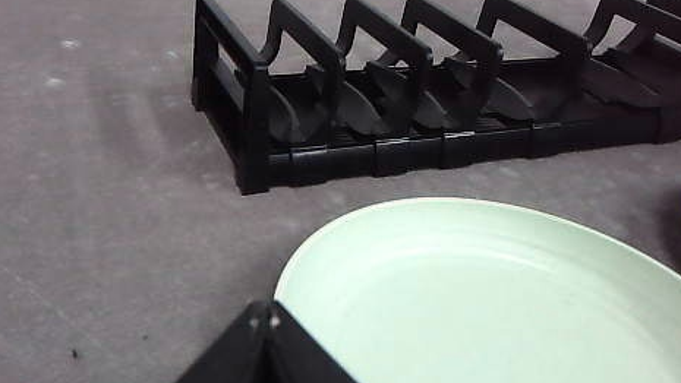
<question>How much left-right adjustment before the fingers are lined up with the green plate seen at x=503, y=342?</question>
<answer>Maybe 105 mm right.</answer>
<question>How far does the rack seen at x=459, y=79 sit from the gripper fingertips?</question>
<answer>approx 354 mm</answer>
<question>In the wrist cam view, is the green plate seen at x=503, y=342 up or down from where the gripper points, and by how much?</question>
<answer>Just 95 mm down.</answer>
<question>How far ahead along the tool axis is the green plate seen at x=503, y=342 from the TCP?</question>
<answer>Roughly 137 mm.</answer>
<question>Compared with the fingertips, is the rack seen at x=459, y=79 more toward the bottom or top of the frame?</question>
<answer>The rack seen at x=459, y=79 is closer to the top edge than the fingertips.</answer>
